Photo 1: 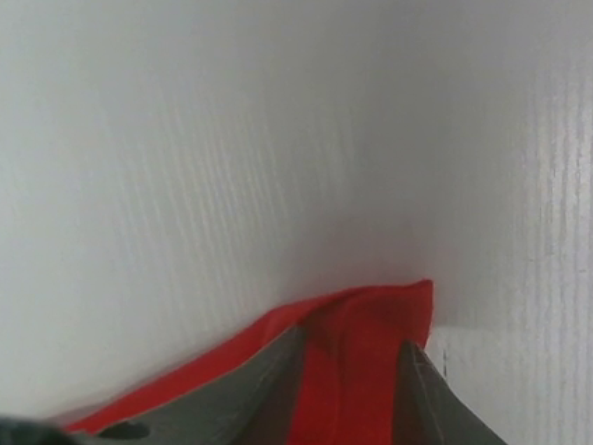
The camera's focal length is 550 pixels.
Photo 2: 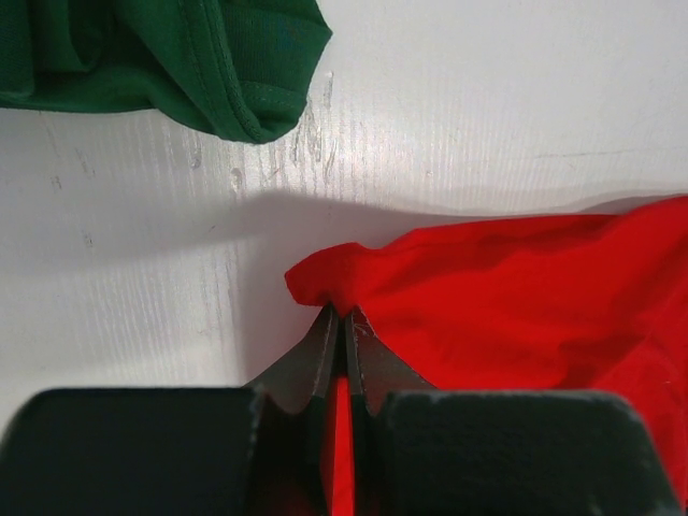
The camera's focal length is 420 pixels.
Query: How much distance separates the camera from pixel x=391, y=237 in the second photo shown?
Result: Pixel x=391, y=237 in the second photo shown sits about 8 inches away.
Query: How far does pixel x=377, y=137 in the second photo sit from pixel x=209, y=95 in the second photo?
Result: About 3 inches, straight-line.
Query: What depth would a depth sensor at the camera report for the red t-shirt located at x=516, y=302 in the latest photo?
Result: Somewhere near 9 inches.
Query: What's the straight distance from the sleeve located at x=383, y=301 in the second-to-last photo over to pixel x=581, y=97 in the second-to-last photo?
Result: 3 inches or so.
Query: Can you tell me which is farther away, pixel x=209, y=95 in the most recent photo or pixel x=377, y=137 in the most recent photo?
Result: Pixel x=377, y=137 in the most recent photo is the more distant one.
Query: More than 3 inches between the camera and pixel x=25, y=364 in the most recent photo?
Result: yes
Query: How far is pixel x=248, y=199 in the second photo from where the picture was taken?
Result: Around 7 inches.
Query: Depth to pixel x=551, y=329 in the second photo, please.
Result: Estimated at 10 inches.
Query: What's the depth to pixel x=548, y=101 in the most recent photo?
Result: I'd estimate 8 inches.
